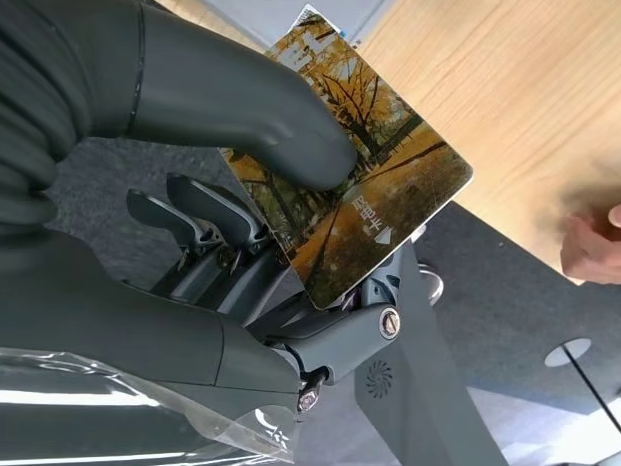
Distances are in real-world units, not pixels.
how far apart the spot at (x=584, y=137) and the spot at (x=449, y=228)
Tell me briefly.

118.1 cm

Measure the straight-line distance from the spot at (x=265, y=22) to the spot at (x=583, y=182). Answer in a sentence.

I get 31.3 cm.

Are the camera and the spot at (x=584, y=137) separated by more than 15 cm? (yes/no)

yes

